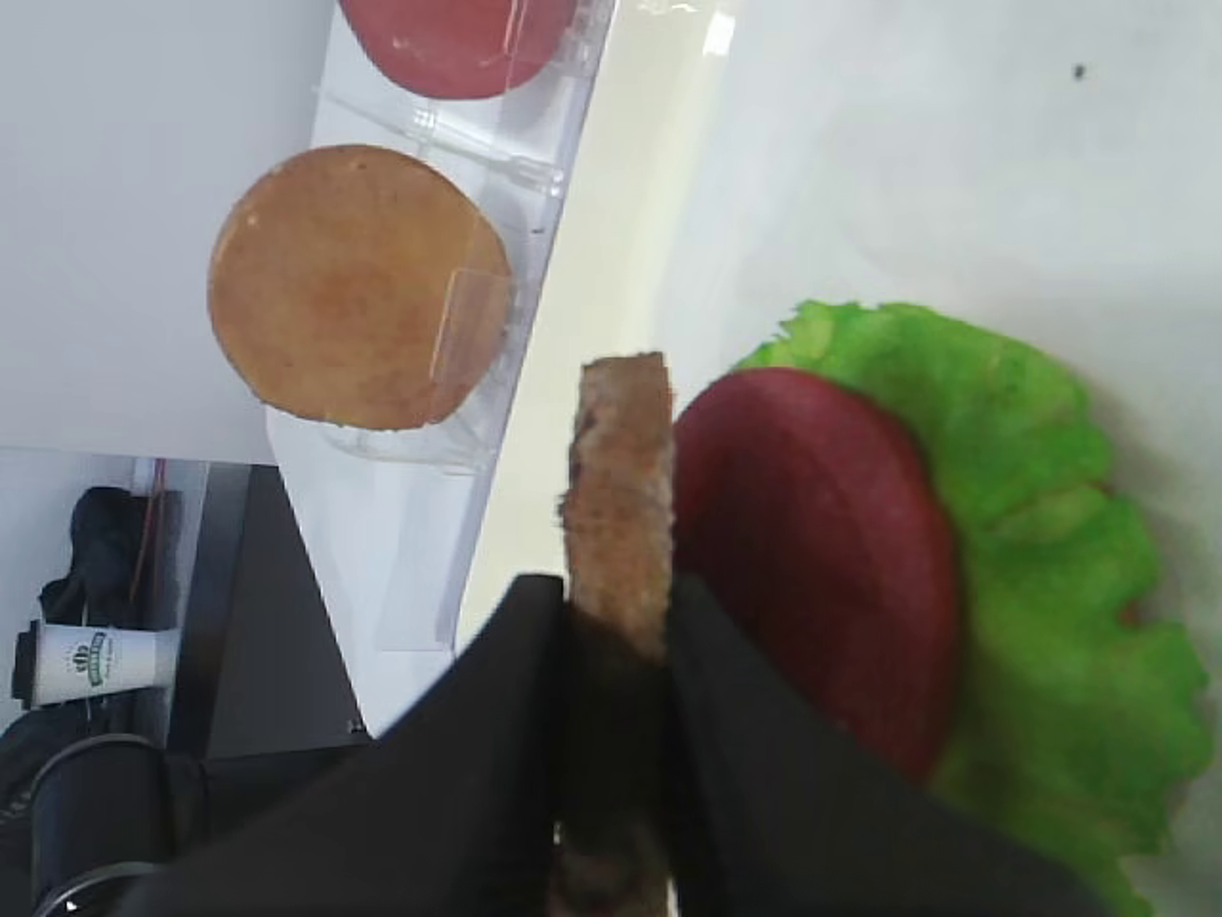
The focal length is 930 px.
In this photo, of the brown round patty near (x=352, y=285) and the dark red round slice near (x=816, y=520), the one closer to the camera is the dark red round slice.
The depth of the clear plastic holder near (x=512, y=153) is 13 in.
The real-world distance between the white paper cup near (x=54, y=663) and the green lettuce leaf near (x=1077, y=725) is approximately 43 in.
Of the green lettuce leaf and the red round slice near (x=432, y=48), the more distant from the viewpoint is the red round slice.
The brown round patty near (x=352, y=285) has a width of 4 in.
